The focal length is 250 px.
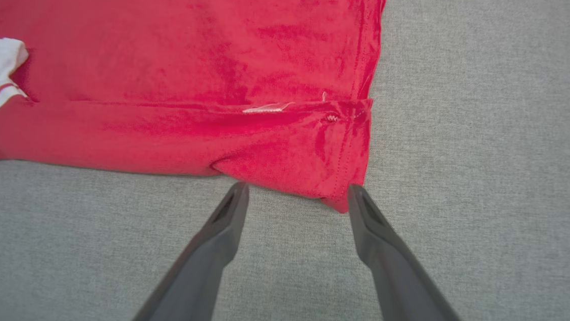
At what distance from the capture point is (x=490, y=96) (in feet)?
0.576

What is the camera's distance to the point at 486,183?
160mm

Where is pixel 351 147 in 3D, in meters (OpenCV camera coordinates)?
(0.044, -0.008, 0.165)

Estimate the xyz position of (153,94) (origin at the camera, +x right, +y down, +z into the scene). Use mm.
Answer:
(-105, -53, 199)

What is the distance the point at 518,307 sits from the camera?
143 millimetres

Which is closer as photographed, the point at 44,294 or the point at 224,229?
the point at 224,229

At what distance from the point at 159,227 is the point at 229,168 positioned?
0.068m

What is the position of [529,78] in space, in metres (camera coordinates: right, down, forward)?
(0.185, -0.063, 0.178)

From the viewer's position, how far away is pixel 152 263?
0.173m

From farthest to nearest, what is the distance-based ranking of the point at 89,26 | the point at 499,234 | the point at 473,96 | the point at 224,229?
the point at 89,26, the point at 473,96, the point at 499,234, the point at 224,229

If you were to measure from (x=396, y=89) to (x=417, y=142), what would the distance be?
0.141 ft

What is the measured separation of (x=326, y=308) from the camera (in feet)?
0.510

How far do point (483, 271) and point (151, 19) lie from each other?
1.061 ft

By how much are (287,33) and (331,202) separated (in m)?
0.140

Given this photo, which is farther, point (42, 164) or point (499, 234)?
point (42, 164)

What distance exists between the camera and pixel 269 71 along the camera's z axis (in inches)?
7.64

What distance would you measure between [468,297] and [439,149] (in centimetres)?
9.6

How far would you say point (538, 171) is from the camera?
6.27 inches

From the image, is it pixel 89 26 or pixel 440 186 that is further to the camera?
pixel 89 26

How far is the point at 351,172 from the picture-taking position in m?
0.162

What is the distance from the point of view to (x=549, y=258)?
0.480 ft

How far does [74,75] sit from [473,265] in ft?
1.115

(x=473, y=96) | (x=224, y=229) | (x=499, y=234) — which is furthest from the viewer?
(x=473, y=96)
